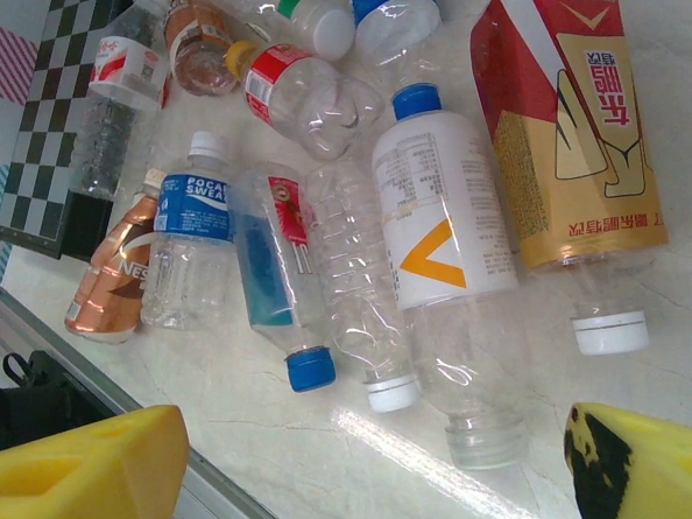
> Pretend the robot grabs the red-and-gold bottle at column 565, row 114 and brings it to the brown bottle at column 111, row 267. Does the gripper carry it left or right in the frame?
left
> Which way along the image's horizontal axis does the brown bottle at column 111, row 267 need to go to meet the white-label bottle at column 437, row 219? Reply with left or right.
right
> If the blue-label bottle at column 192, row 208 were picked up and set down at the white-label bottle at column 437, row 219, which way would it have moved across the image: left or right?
right
